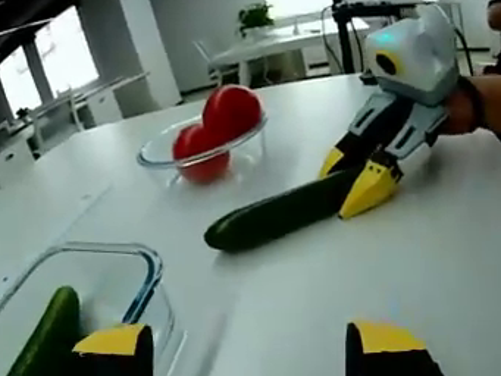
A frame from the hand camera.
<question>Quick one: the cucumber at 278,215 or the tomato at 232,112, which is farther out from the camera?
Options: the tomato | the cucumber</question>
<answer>the tomato</answer>
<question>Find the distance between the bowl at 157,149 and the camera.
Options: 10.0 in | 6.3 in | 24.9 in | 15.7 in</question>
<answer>15.7 in</answer>
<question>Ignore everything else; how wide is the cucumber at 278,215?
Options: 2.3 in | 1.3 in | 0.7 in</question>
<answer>1.3 in</answer>
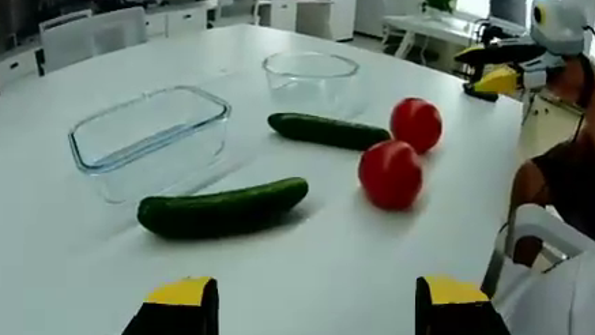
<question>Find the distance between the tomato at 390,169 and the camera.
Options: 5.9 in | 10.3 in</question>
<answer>10.3 in</answer>
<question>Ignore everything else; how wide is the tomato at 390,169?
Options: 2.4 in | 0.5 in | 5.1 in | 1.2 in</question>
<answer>2.4 in</answer>
